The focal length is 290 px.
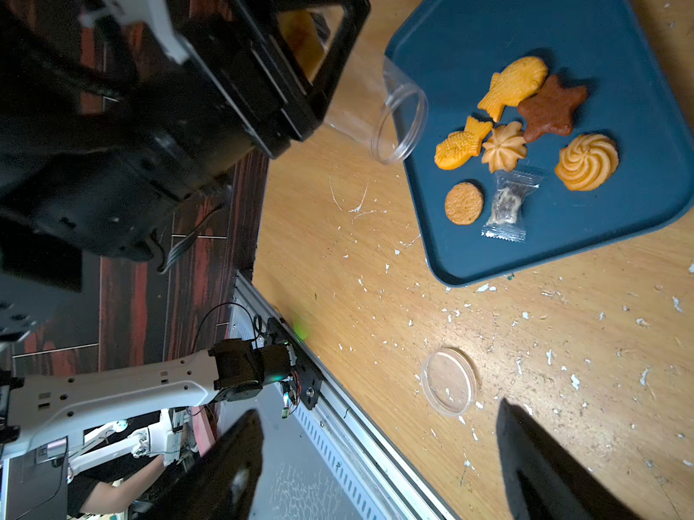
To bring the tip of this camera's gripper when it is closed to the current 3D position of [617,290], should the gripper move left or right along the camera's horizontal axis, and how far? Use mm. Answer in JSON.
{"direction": "right", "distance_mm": 199}

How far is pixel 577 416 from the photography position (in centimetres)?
22.5

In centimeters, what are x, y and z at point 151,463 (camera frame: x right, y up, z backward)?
(-83.5, -82.2, -136.0)

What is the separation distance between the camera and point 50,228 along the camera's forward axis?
15.9 centimetres

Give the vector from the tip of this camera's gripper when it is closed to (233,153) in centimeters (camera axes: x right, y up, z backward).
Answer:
(-7.7, 10.9, -8.6)

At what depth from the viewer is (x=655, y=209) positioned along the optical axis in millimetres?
186

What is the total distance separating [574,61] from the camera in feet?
0.729

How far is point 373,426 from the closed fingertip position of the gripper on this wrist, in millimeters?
359

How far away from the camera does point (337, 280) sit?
474 millimetres

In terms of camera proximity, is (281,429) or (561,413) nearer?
(561,413)

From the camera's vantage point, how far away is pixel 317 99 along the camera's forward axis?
0.166m

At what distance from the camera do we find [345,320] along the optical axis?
0.458 meters

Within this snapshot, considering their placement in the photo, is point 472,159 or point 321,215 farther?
point 321,215

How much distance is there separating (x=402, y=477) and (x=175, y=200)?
1.266 ft

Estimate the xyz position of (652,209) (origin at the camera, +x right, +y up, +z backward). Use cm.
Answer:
(22.1, 3.4, -18.8)

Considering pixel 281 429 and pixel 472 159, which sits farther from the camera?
pixel 281 429

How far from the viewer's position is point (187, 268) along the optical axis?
722mm

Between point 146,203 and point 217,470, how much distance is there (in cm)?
14.6

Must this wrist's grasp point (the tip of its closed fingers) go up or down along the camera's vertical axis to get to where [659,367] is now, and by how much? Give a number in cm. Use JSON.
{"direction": "down", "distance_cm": 2.2}

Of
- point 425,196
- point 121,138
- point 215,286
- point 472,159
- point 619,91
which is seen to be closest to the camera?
point 121,138

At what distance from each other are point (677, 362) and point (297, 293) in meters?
0.502

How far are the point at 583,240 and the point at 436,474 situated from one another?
287 millimetres

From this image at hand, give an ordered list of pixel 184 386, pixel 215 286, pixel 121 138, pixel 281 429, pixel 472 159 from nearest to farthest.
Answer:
pixel 121 138 < pixel 472 159 < pixel 184 386 < pixel 281 429 < pixel 215 286

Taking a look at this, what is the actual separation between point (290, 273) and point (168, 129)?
17.26 inches

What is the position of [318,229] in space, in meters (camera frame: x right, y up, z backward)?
(-0.047, 0.050, -0.513)

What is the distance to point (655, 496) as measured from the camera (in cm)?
18.9

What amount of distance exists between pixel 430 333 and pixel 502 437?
25.9cm
